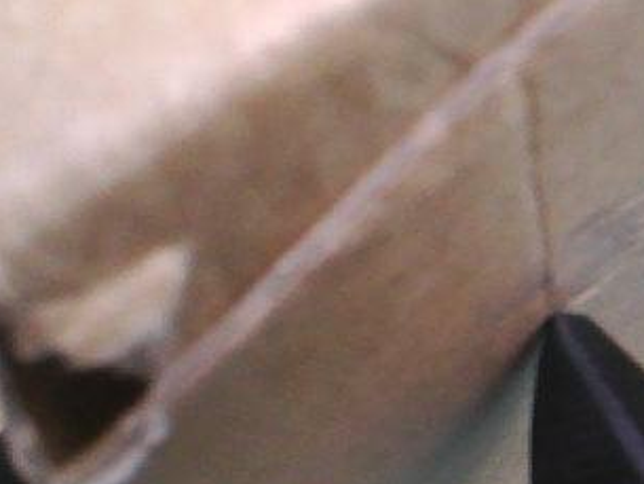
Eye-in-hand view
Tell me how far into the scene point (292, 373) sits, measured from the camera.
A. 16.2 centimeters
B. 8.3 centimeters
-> B.
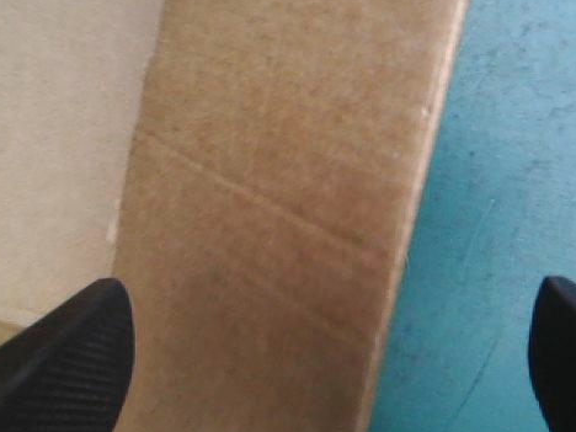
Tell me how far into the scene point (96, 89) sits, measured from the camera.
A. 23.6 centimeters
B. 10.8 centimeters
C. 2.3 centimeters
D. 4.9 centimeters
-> A.
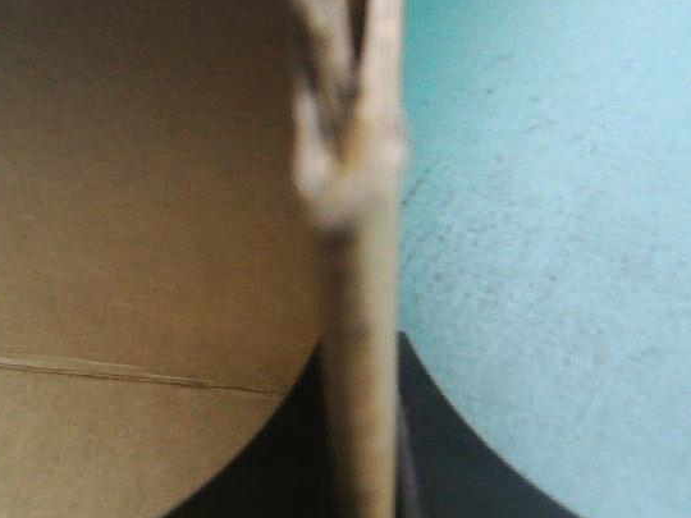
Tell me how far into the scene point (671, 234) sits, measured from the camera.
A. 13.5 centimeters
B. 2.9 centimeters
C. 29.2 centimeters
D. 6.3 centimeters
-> C.
